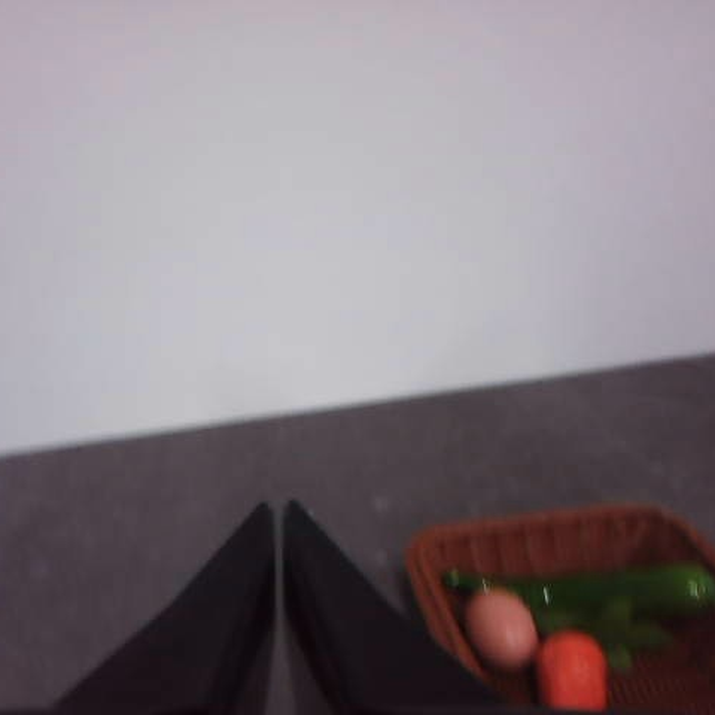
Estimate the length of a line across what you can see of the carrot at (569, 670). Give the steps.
True span ~ 3.8 cm
Opposite edges: (538, 670), (607, 670)
Span in pixels = 607 - 538 = 69 px
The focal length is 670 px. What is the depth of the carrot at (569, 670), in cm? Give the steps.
Distance from the camera = focal length * true span / span in pixels = 670 * 3.8 / 69 = 36.9 cm
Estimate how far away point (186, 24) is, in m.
0.650
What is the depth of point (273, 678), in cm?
46.7
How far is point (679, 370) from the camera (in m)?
0.834
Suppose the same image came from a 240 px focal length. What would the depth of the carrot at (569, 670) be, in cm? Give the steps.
Distance from the camera = focal length * true span / span in pixels = 240 * 3.8 / 69 = 13.2 cm
